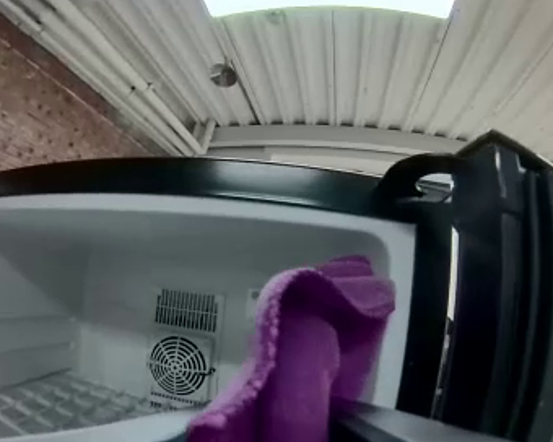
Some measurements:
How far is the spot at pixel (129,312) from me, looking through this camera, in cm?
24.5 cm from the camera.
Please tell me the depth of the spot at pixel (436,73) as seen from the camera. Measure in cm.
Its depth is about 150.9 cm.
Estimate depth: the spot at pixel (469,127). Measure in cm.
The depth is 187.8 cm.
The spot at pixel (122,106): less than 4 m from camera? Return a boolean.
True
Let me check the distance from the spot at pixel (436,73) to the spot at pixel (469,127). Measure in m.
Best guess: 0.720 m.
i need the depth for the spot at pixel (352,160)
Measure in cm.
Looks like 239.5 cm.
